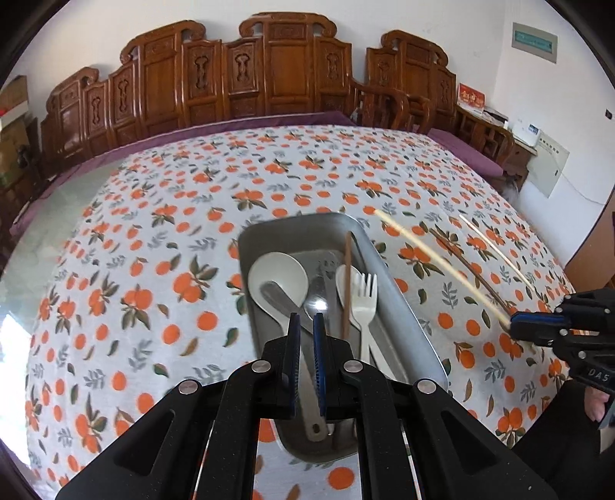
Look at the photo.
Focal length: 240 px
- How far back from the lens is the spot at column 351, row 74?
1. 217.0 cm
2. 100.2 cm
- 2
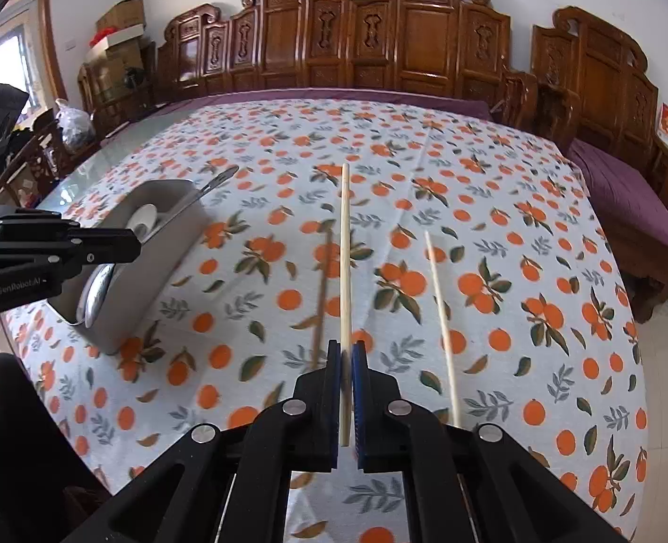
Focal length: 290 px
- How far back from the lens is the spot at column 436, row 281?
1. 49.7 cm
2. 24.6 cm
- 2
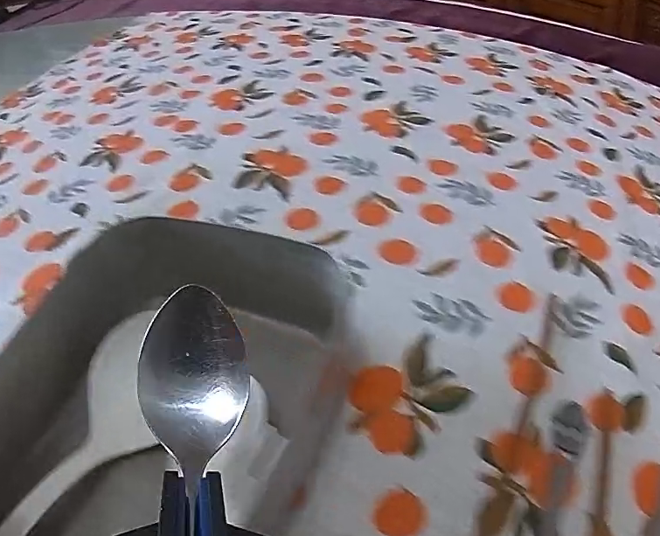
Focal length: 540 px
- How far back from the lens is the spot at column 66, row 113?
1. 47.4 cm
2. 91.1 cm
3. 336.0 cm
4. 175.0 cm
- 1
